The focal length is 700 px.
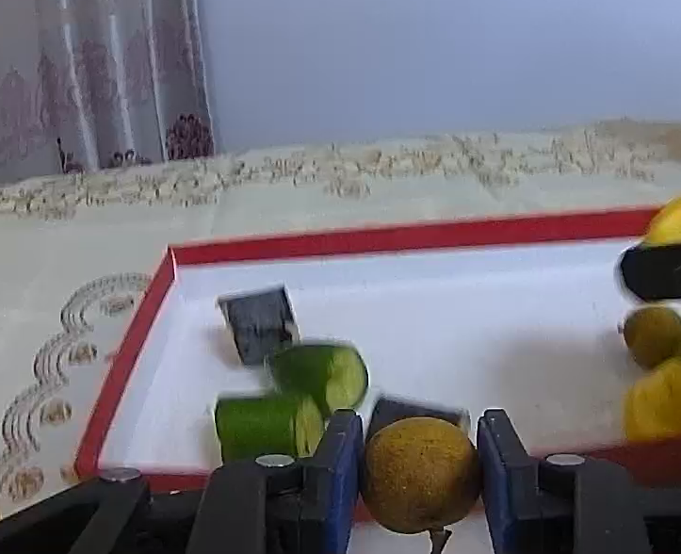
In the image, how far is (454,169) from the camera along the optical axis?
0.58 m

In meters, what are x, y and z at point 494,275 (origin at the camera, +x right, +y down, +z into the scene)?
(0.089, -0.001, 0.402)

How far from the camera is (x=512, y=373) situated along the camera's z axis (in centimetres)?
32.3

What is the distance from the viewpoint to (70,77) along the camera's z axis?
3.614 ft

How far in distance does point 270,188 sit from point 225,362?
0.23 m

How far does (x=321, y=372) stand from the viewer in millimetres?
292

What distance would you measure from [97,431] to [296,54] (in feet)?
3.65

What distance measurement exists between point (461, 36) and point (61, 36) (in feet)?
2.23

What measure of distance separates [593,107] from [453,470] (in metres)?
1.12

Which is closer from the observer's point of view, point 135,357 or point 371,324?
point 135,357

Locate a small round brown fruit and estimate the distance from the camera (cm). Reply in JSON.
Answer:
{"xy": [421, 473], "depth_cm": 12.8}

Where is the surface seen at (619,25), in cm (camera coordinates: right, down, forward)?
(44.8, -41.2, 103.5)

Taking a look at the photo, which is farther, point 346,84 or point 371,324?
point 346,84

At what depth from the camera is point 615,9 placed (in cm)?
102.5

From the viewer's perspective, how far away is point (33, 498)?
271mm

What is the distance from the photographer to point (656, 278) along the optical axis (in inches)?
8.21

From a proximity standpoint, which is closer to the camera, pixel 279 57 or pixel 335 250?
pixel 335 250

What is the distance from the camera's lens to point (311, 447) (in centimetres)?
26.8
